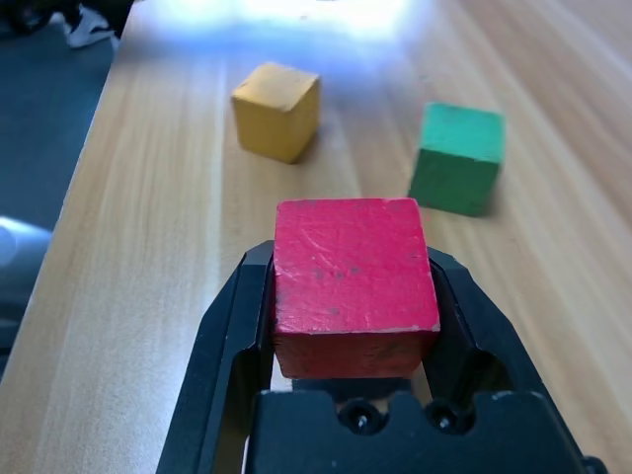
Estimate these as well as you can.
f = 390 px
(1) Depth reading at point (70, 285)? Roughly is fine.
Solution: approx. 19 cm
(2) Depth to point (524, 161), please. Roughly is fine.
Solution: approx. 23 cm
(3) Which one is more in the foreground, point (49, 171) or point (99, 434)?
Solution: point (99, 434)
(4) So how far away from us is point (160, 14) in this picture? Roughly is fine.
Solution: approx. 37 cm
(5) What's the distance to point (139, 249) from the camera position? Roughly is fine.
Solution: approx. 21 cm
(6) Give me the depth of point (554, 146). Roughly is fine.
Solution: approx. 24 cm
(7) If you stretched a string from point (160, 14) straight to point (554, 146), how long would it be? Roughly is fine.
Solution: approx. 36 cm
